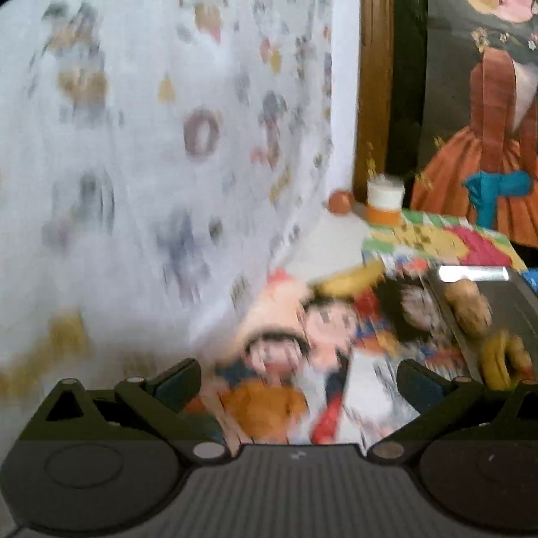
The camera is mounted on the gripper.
### Please work out how wide the banana seen at column 349, row 282 is.
1.4 inches

### What's the depth to the grey metal tray?
15.8 inches

### From where this photo was taken, how far away is the banana seen at column 349, row 282?
16.9 inches

